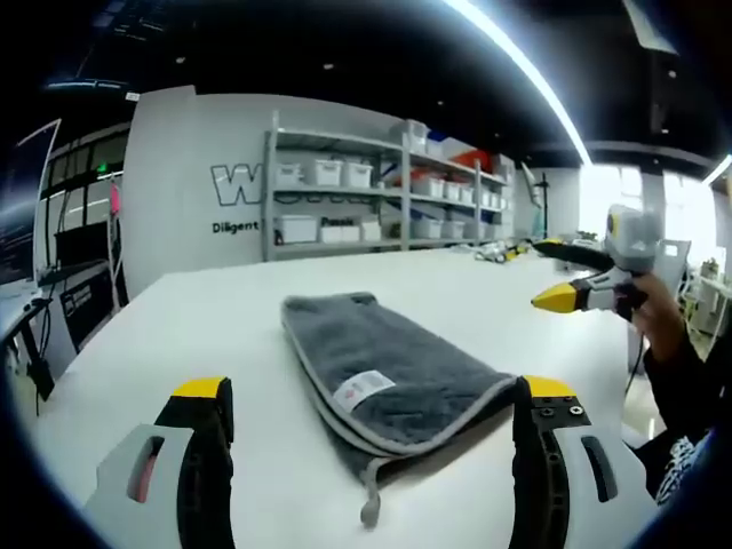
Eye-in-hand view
Need depth of pixel <565, 191> from the camera. (Unit: meters)
roughly 4.03 metres
Need depth of pixel <500, 119> from the camera. (Unit: meters)
roughly 3.06 metres
Need depth of pixel <565, 212> from the camera. (Unit: meters)
roughly 4.10 metres
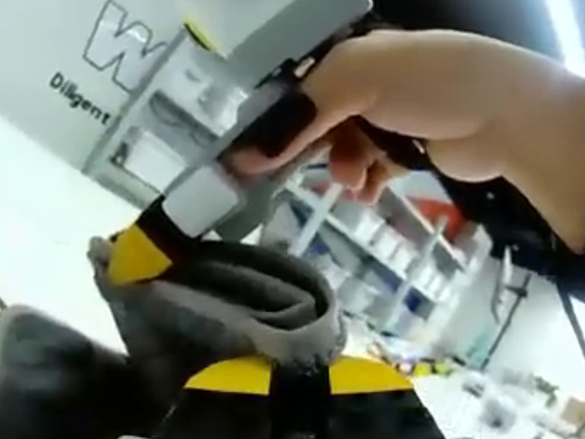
Need depth of pixel <491, 344> from the camera. (Unit: meters)
roughly 1.88 metres
Need depth of pixel <169, 82> from the camera. (Unit: meters)
roughly 2.11 metres
Need depth of pixel <408, 302> from the camera. (Unit: meters)
roughly 4.63 metres
